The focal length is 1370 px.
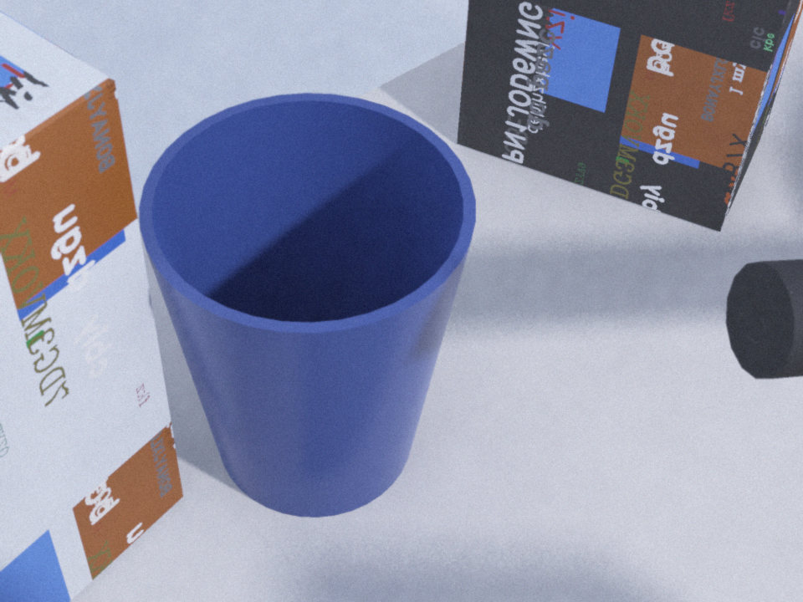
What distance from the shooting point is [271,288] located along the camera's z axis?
1.268 feet

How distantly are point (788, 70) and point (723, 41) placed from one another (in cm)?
12.0

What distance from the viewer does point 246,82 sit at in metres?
1.719

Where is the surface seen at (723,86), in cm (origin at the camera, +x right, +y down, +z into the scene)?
(9.7, -6.4, 41.2)

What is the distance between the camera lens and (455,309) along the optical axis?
0.428m

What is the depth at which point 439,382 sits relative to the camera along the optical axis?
410 millimetres

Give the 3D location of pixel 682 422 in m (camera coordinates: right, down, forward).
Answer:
(0.082, 0.036, 0.403)

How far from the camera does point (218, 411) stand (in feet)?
1.136

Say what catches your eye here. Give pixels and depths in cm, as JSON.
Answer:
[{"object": "cup", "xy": [309, 252], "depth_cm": 38.2}]

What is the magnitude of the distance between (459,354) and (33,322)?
162mm

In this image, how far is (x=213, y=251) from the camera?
0.363 m

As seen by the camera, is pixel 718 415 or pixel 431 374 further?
pixel 718 415

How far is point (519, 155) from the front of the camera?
46.8cm

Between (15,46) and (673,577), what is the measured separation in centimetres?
21.7

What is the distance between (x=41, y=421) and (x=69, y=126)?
76mm

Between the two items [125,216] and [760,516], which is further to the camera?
[760,516]

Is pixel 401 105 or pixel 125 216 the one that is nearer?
pixel 125 216

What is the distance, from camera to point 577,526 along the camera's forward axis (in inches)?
14.90
